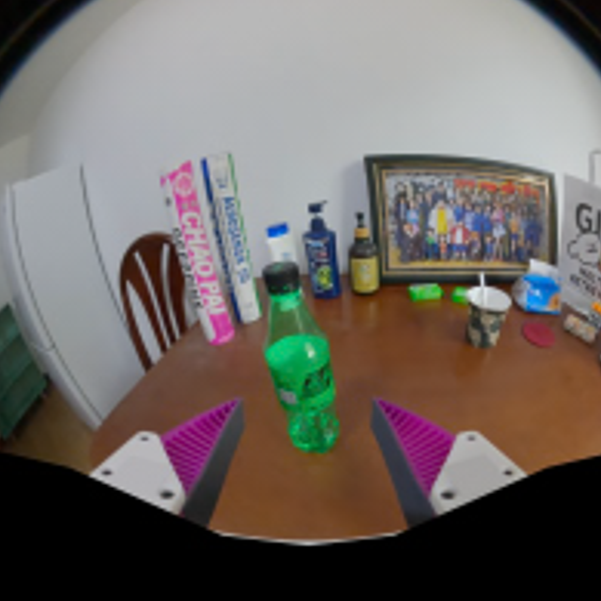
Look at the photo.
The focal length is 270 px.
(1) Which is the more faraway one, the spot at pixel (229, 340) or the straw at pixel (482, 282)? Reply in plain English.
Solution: The farther one is the spot at pixel (229, 340).
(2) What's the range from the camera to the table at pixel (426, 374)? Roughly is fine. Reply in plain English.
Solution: It's roughly 40cm from the lens.
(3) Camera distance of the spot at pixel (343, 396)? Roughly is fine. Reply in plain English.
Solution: I'd say 40cm.
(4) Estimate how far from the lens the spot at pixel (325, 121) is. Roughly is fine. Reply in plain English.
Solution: The camera is 63cm from the spot at pixel (325, 121).
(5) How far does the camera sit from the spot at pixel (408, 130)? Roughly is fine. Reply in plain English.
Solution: About 59cm.
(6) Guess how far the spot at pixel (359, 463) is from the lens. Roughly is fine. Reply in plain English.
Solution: It's 29cm away.
